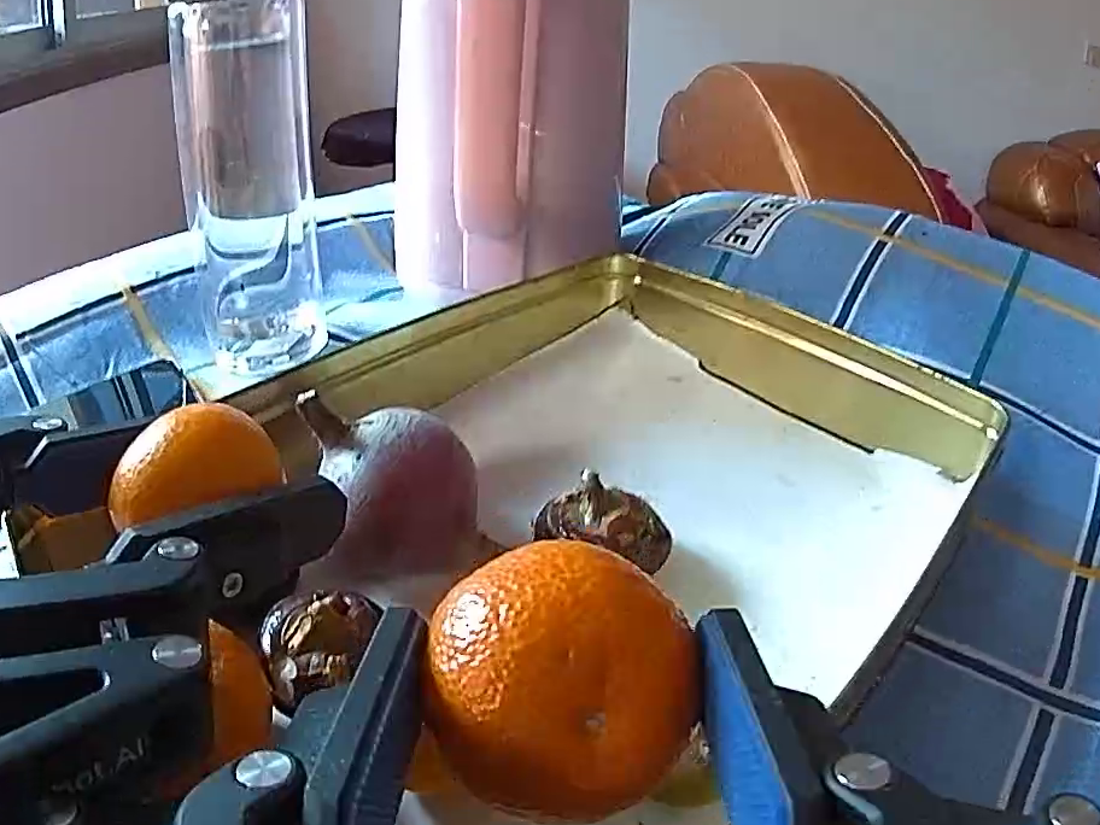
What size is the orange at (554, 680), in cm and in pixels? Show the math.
True span ≈ 4.1 cm
Opposite edges: (423, 680), (700, 680)
Span in pixels = 700 − 423 = 277 px
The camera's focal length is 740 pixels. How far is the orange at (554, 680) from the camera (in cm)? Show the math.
Depth = focal length × true span / span in pixels = 740 × 4.1 / 277 = 11.0 cm
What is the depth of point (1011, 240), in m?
1.924
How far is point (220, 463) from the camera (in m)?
0.139
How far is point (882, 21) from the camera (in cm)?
201.4
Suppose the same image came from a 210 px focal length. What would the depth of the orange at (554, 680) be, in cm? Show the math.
Depth = focal length × true span / span in pixels = 210 × 4.1 / 277 = 3.1 cm
